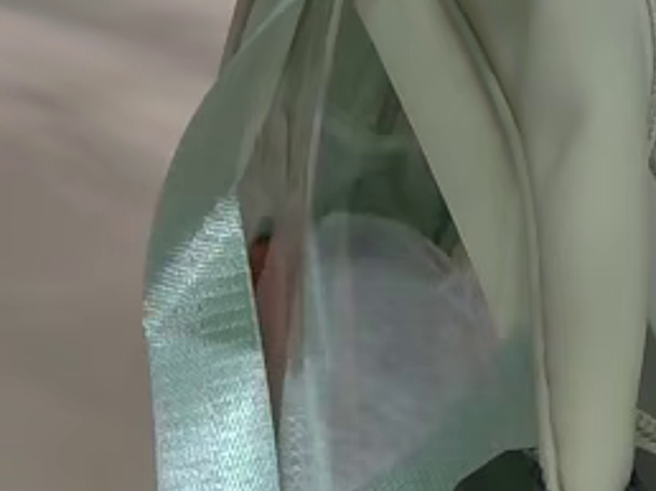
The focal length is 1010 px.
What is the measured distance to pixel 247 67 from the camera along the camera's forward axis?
0.660ft

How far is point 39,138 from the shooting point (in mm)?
360

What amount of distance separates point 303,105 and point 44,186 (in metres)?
0.160

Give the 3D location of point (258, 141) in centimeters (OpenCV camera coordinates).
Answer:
(-1.3, -2.0, 21.0)

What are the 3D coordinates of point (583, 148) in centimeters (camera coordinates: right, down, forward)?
(2.7, -1.0, 10.6)

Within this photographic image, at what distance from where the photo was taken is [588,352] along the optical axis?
0.290 feet

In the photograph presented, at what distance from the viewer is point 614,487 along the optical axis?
0.078 metres

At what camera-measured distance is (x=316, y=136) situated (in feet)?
0.683

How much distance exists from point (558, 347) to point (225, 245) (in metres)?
0.117

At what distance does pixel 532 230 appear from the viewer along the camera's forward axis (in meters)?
0.106

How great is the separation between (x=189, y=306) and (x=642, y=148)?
0.107 metres

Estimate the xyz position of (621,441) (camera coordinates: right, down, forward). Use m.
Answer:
(0.025, 0.016, 0.081)

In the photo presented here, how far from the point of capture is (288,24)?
198 mm

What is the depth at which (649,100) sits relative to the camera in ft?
0.382

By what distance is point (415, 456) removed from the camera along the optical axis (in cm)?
11.1
